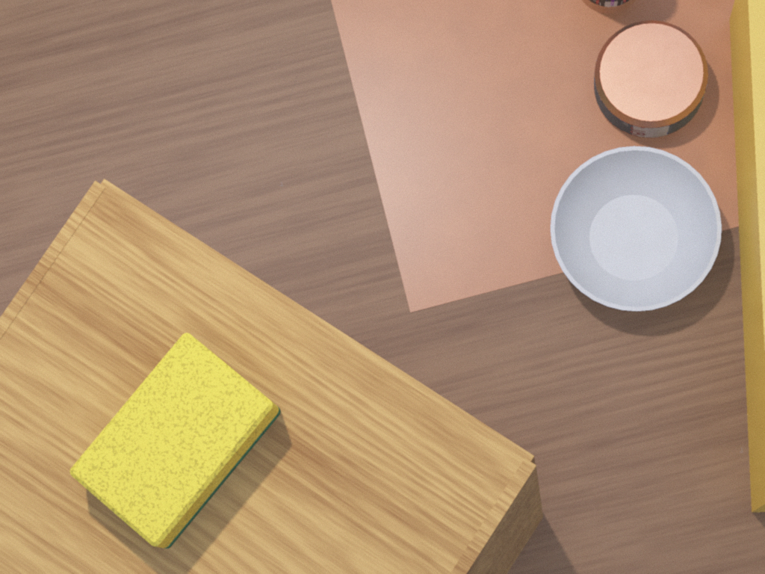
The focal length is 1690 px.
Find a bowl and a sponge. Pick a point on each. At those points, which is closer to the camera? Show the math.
Bowl: pixel (636, 228), depth ≈ 127.9 cm
Sponge: pixel (175, 442), depth ≈ 84.9 cm
Depths: 84.9 < 127.9
Closer to the camera: sponge
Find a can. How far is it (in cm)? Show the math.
Position in the image: (650, 78)
Opposite edges: (645, 136), (656, 21)
Apparent size = √((656 − 645)² + (136 − 21)²) = 116 px
Real size ≈ 8.8 cm
Depth = focal length × real size / apparent size = 1690 × 8.8 / 116 = 128.2 cm
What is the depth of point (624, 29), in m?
1.281
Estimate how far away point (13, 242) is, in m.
1.333
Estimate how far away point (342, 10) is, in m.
1.343
